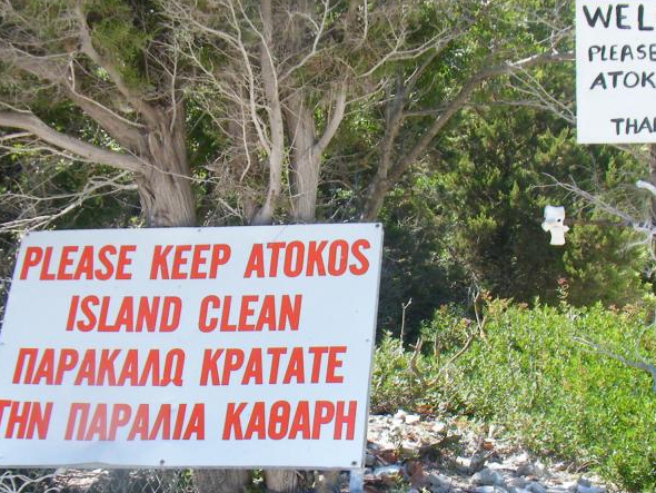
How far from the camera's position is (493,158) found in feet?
59.8

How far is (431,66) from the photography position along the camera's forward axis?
559cm

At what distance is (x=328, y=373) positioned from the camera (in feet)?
12.4

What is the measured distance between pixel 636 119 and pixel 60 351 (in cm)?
256

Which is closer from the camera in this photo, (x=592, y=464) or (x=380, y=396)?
(x=592, y=464)

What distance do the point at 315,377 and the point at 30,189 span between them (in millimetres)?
2368

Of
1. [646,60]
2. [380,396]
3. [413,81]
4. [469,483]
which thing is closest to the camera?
[646,60]

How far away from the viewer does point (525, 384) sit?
9.43m

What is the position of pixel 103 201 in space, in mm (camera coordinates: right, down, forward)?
(-1564, -310, 6785)

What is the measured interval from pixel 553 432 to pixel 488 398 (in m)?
1.43

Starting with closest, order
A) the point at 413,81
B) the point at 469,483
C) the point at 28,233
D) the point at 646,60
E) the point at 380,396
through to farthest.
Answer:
the point at 646,60
the point at 28,233
the point at 413,81
the point at 469,483
the point at 380,396

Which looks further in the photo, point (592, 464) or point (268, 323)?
point (592, 464)

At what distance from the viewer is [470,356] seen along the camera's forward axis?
35.8ft

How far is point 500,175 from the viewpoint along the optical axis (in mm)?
17835

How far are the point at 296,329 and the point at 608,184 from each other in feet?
27.9

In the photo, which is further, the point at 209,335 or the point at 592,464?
the point at 592,464

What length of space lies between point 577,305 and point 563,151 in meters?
2.75

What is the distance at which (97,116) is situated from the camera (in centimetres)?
454

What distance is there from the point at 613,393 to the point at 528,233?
10350mm

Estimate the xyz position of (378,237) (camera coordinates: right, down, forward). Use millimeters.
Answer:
(209, -37, 3950)

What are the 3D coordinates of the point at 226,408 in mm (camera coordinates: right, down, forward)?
(-407, 651, 3863)

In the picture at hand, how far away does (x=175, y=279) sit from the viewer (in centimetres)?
417

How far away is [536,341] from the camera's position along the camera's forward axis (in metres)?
9.98
